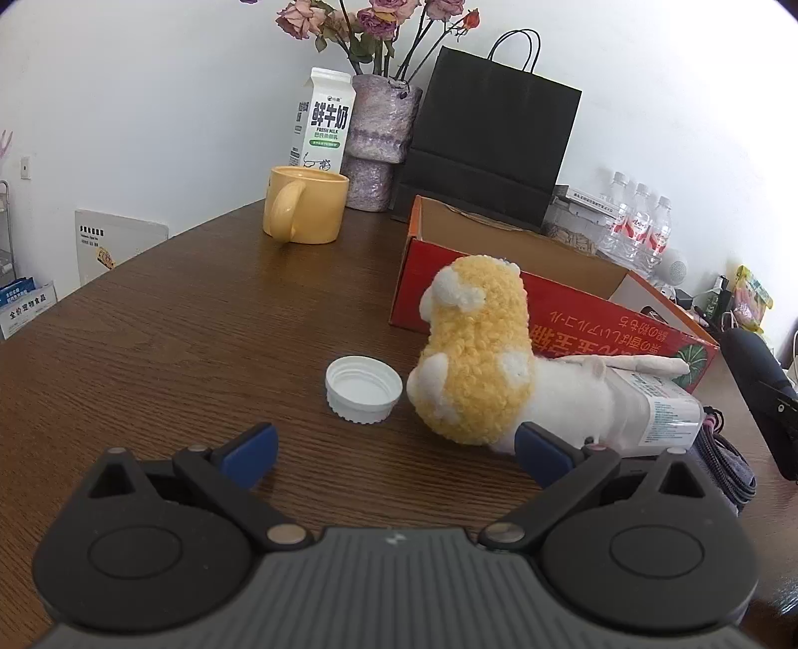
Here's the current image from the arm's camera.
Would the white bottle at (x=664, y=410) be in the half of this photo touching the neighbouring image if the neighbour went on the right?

Yes

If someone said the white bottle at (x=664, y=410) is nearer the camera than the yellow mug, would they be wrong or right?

Right

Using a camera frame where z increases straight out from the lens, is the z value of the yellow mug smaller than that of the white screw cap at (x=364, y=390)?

No

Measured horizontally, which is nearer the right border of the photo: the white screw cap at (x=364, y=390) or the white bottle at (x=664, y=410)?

The white bottle

